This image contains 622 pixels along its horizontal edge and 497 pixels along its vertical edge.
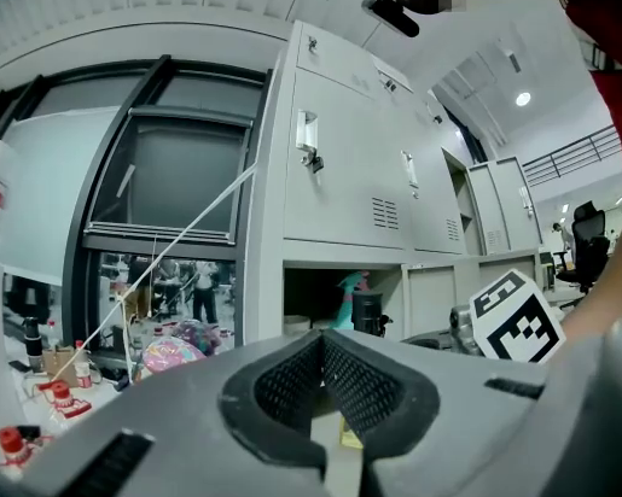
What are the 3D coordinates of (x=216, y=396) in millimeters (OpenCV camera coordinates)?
(-29, 46, 45)

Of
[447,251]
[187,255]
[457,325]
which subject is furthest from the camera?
[187,255]

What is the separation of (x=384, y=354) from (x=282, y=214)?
0.229m

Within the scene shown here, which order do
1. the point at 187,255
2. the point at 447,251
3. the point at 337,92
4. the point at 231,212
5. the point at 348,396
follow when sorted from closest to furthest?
1. the point at 348,396
2. the point at 337,92
3. the point at 447,251
4. the point at 187,255
5. the point at 231,212

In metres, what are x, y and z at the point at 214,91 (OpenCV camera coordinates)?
(-0.802, -1.275, 1.101)

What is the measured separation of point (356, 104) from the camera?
389 millimetres

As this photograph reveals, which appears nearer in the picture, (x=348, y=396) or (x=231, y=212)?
(x=348, y=396)

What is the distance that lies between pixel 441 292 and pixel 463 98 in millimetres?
5956

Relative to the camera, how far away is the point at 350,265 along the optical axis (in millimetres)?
311

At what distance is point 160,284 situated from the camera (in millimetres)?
854

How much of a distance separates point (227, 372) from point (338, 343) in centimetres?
5.4

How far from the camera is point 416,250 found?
14.61 inches

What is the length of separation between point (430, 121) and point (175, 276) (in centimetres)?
145.8

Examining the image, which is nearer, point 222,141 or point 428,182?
point 428,182

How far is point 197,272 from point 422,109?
135.3 cm

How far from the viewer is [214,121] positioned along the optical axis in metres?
0.940

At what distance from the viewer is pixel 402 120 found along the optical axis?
1.542 ft

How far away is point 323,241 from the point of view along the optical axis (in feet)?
0.933

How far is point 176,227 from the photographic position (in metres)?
0.884

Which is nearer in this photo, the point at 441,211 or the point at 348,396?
the point at 348,396

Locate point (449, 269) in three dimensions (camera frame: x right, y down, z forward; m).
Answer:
(0.256, 0.041, 0.287)

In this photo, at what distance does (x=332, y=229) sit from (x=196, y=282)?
0.948 meters

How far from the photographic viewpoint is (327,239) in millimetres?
287
